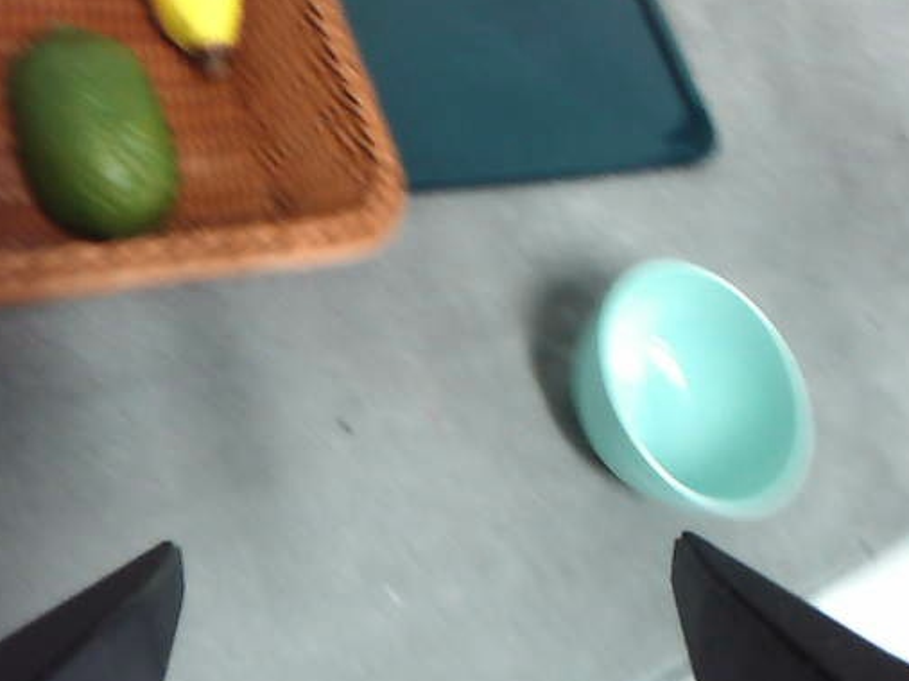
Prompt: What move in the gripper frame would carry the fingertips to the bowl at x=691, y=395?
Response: You'd move 138mm right, 97mm down and 299mm forward.

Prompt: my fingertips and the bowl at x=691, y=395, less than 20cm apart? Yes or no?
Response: No.

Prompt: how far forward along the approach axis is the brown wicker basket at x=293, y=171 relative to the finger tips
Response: 259mm along the approach axis.

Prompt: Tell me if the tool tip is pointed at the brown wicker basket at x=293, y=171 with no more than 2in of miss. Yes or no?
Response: No.

